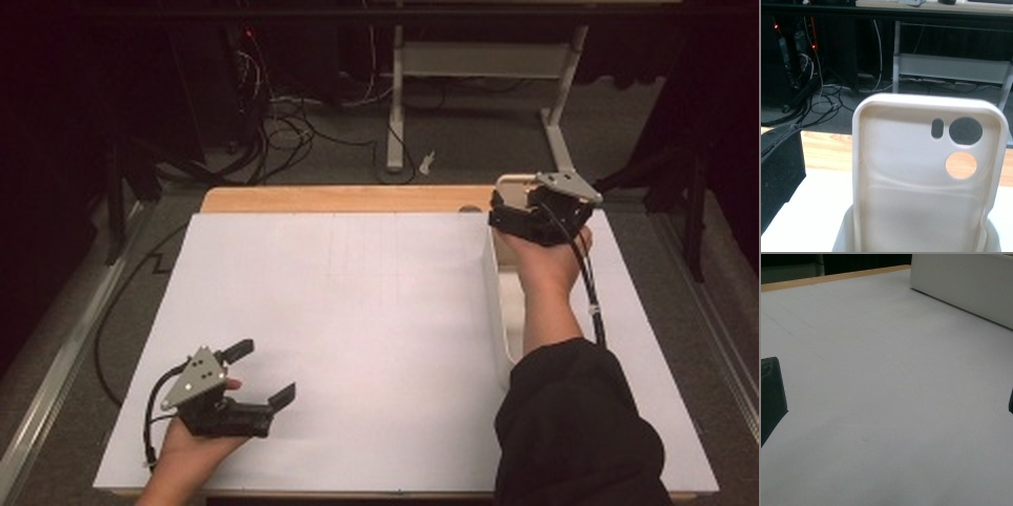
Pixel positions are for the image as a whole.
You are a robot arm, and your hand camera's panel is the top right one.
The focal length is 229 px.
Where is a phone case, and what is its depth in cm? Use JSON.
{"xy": [929, 178], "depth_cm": 13.9}
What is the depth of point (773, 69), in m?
1.430
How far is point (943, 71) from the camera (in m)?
1.584
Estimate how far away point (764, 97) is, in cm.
154.7
